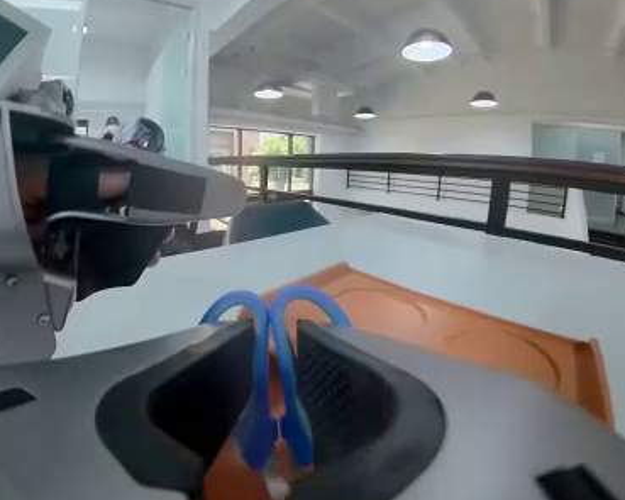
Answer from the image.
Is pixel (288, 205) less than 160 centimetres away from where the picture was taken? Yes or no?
Yes

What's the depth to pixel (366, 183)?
The depth is 745 centimetres.

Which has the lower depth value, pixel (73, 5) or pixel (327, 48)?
Pixel (73, 5) is nearer.

